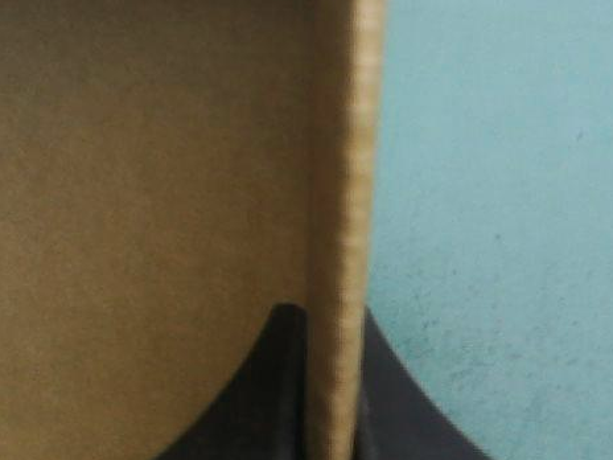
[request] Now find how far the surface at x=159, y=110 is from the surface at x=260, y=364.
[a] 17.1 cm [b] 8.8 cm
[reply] b
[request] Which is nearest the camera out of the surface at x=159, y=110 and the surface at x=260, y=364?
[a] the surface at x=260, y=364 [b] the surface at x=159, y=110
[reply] a
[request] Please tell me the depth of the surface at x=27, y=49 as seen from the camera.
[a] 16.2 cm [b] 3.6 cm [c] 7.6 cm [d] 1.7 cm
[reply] a
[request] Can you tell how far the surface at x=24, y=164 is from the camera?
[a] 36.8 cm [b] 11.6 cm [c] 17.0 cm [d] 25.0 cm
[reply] c
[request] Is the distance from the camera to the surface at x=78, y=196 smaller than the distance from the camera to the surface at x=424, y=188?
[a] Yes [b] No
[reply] a
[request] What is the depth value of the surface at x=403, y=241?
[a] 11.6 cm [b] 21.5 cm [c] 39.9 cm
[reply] c
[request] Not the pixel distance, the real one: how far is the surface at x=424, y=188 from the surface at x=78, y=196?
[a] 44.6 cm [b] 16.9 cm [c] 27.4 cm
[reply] c
